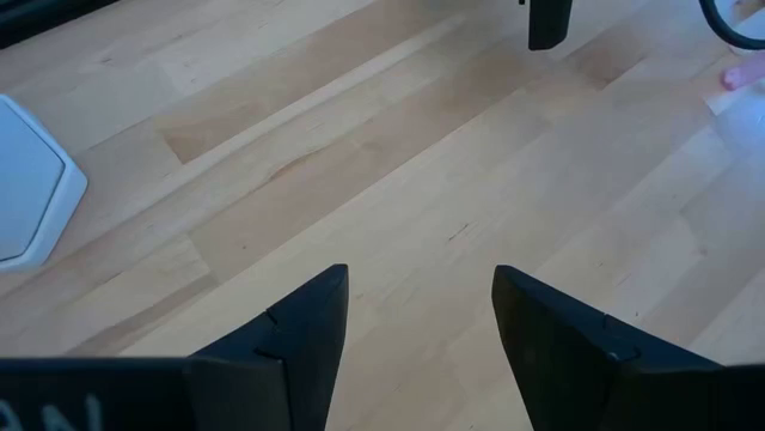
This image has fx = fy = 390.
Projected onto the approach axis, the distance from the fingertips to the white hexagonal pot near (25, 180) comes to 14.0 centimeters.
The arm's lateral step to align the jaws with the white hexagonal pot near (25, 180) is 24.0 centimeters left.
